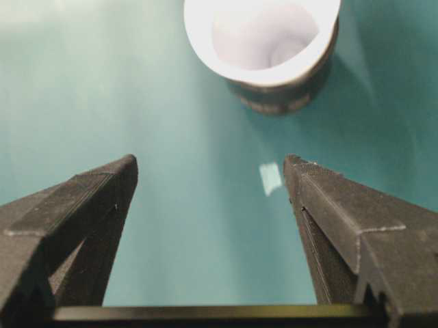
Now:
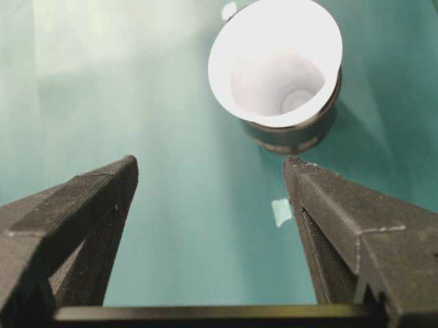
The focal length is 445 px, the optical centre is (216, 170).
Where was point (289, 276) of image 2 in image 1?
[278, 247]
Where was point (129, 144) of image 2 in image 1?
[101, 107]
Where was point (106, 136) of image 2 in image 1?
[75, 95]
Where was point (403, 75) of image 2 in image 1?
[405, 24]
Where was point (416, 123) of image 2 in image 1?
[418, 79]
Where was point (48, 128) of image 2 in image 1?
[10, 87]
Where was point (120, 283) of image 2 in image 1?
hidden
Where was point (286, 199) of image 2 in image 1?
[274, 164]
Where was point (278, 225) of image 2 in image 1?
[267, 194]
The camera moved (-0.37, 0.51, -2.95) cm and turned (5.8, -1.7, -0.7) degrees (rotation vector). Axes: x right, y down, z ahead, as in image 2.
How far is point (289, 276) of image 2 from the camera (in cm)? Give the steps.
Match in image 1: (278, 247)
Lens distortion: small
Without the rotation = (278, 247) rotated by (-5.8, 1.7, 0.7) degrees = (292, 296)
Disparity in y = 296 - 276 = 20 px
Pixels from centre = 296 - 170 = 126 px
Depth = (focal length * move down - pixels from centre * move ahead) / disparity = (445 * 0.51 - 126 * (-2.95)) / 20 = (226.95 - (-371.7)) / 20 = 598.65 / 20 = 29.9 cm
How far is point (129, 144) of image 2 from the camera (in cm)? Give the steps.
Match in image 1: (101, 107)
Lens distortion: small
Without the rotation = (101, 107) rotated by (-5.8, 1.7, 0.7) degrees = (116, 151)
Disparity in x = 116 - 129 = -13 px
Pixels from centre = 116 - 216 = -100 px
Depth = (focal length * move right - pixels from centre * move ahead) / disparity = (445 * (-0.37) - (-100) * (-2.95)) / (-13) = (-164.65 - 295) / (-13) = -459.65 / (-13) = 35.4 cm
